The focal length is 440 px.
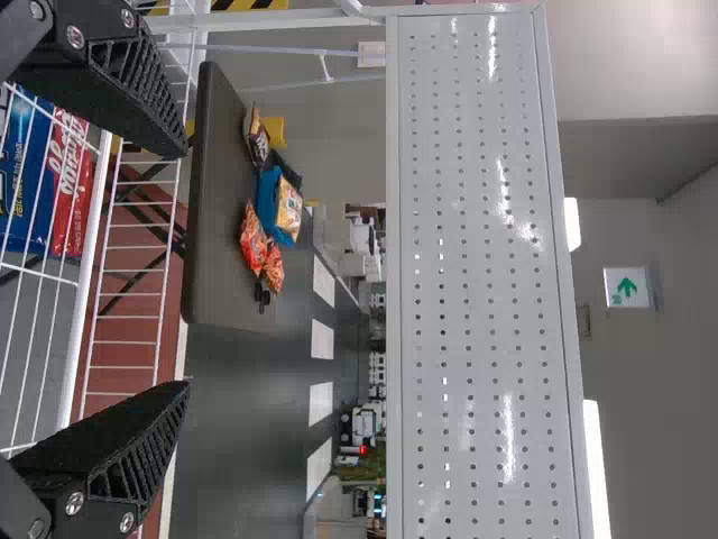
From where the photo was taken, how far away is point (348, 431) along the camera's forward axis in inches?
324.74

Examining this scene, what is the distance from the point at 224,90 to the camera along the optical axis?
1.341 m

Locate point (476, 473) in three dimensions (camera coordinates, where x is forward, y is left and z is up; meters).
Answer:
(0.411, -0.105, -0.193)

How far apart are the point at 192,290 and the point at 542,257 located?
0.932 metres

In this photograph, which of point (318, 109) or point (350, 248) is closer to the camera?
point (318, 109)

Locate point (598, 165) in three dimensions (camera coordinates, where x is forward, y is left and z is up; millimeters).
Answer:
(1934, -1032, 447)

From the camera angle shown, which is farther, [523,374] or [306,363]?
[306,363]

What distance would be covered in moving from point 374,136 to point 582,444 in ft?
5.114

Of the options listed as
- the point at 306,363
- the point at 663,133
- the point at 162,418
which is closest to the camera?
the point at 162,418

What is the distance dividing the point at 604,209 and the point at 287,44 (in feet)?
6.002

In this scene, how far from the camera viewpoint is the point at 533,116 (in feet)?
1.618

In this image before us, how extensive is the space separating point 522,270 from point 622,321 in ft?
7.128

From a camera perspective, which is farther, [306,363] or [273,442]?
[306,363]

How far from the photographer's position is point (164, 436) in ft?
0.455

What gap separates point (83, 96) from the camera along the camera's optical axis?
0.110 m

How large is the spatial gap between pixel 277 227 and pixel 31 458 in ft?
5.032

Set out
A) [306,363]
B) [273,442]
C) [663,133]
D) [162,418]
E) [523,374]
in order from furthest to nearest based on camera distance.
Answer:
1. [306,363]
2. [273,442]
3. [663,133]
4. [523,374]
5. [162,418]

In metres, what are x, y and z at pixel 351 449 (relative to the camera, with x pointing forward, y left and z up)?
(7.953, 0.223, -3.303)

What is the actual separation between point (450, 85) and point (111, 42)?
18.10 inches

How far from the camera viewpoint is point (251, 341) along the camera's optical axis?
386.2 cm

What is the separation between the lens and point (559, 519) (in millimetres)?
395

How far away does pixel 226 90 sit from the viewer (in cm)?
135.0

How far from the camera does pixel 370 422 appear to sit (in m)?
8.499
